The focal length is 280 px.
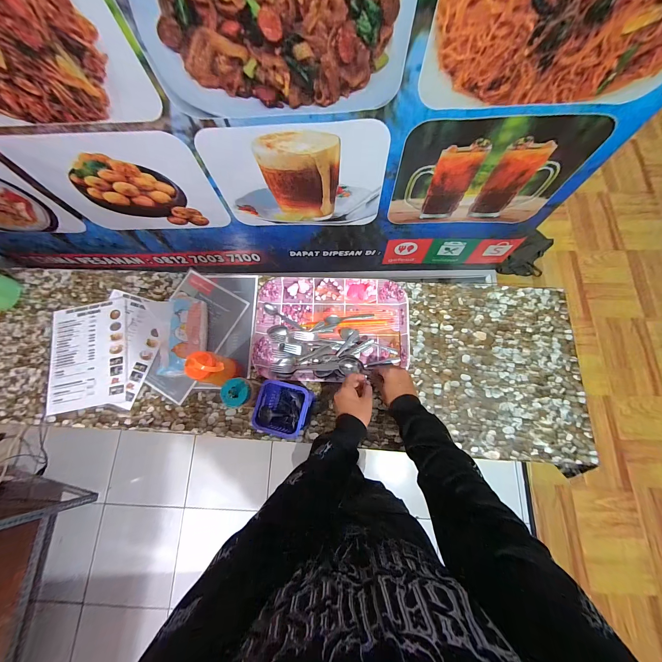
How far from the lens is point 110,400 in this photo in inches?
29.06

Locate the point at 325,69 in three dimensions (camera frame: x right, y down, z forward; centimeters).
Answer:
(-1.2, -58.7, 62.6)

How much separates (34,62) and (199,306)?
0.618 meters

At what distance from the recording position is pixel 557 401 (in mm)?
699

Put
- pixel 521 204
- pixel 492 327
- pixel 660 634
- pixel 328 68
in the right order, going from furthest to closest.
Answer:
pixel 660 634 > pixel 521 204 > pixel 492 327 > pixel 328 68

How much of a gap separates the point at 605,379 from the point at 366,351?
59.36 inches

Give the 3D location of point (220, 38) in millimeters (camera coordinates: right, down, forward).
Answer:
(-226, -599, 570)

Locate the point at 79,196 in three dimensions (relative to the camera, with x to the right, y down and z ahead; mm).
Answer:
(-932, -500, 1034)

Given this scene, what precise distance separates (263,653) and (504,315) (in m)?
0.815

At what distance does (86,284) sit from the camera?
838 mm

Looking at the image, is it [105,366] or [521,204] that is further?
[521,204]

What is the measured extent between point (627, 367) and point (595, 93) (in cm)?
141.8

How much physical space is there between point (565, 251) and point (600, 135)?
1106mm

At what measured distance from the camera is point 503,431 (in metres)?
0.687

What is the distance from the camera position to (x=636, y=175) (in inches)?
69.69

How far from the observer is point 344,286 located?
79.2cm

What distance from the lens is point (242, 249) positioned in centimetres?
134.1

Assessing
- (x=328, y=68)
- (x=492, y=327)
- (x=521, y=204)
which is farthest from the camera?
(x=521, y=204)

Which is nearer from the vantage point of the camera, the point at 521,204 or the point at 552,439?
the point at 552,439

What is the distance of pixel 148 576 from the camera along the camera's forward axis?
1.305m

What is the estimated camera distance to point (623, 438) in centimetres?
135.9

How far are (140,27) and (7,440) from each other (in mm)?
1960

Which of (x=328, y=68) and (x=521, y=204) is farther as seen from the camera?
(x=521, y=204)
